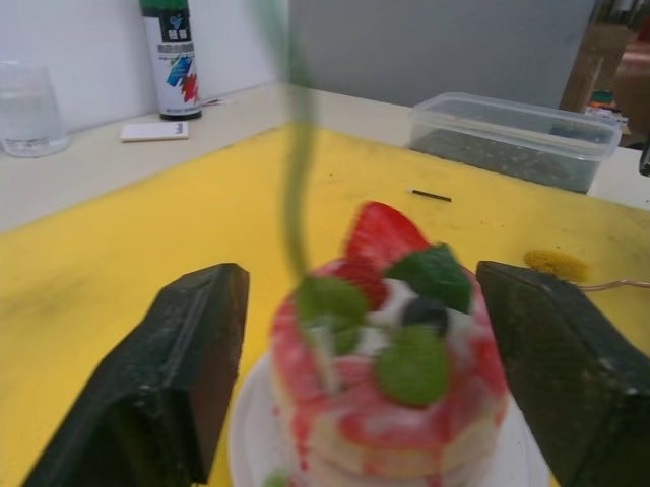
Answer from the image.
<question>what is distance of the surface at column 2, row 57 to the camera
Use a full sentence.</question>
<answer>Relative to the camera, the surface at column 2, row 57 sits at a depth of 18.6 inches.</answer>
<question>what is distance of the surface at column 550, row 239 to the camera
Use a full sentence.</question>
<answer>The surface at column 550, row 239 lies at roughly 12.2 inches from the camera.</answer>
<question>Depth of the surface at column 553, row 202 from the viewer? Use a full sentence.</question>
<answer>The z-distance from the camera to the surface at column 553, row 202 is 14.5 inches.</answer>
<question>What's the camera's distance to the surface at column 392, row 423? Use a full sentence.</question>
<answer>The scene depth at the surface at column 392, row 423 is 4.0 inches.</answer>
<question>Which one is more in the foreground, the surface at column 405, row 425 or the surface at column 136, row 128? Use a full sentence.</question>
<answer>In the comparison between the surface at column 405, row 425 and the surface at column 136, row 128, the closer to the camera is the surface at column 405, row 425.</answer>
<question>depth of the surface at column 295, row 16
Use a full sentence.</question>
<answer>From the lens, the surface at column 295, row 16 is about 32.3 inches away.</answer>
